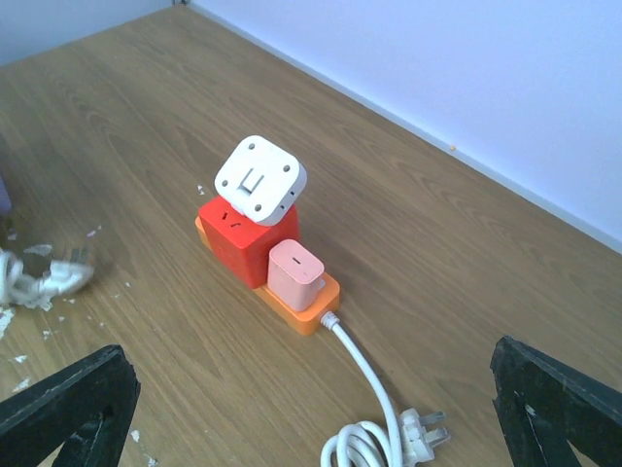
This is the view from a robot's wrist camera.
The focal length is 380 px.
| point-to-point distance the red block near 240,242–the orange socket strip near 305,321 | 9 cm |
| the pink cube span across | 5 cm |
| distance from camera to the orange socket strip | 31 cm |
